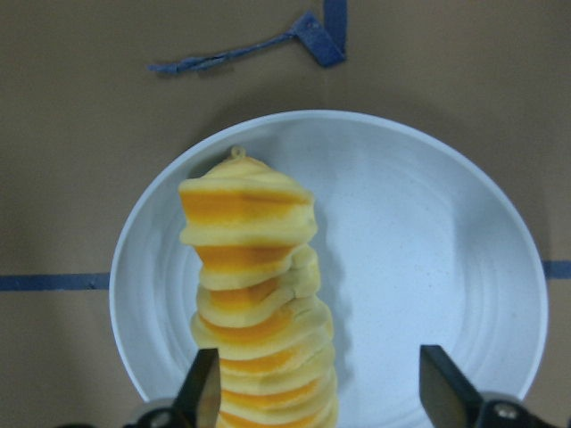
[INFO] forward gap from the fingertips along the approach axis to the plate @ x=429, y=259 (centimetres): 4
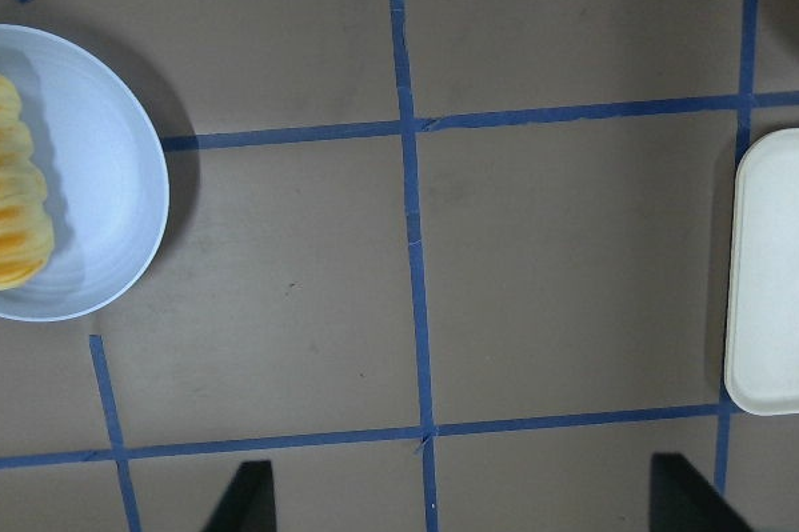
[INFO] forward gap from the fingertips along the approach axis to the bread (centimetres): 25
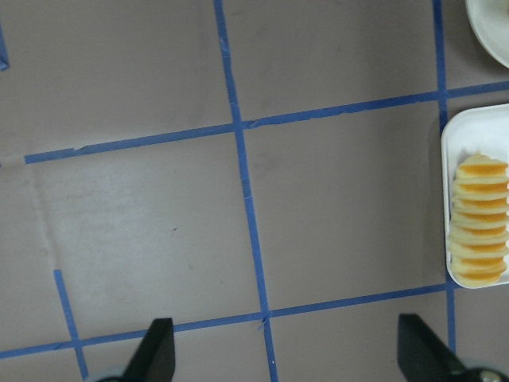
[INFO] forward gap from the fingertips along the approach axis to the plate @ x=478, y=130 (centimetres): 28
